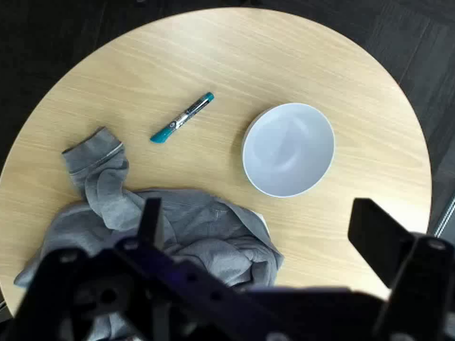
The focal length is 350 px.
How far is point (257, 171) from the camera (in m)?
0.648
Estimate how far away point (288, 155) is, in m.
0.661
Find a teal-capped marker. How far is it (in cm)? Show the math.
Pixel: (177, 122)
Edge pixels: (154, 142), (213, 95)
Size in pixels = √((213 − 154)² + (142 − 95)²) = 75 px
True size ≈ 13.1 cm
Distance = focal length × true size ÷ size in pixels = 350 × 13.1 ÷ 75 = 61.1 cm
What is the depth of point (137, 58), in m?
0.575
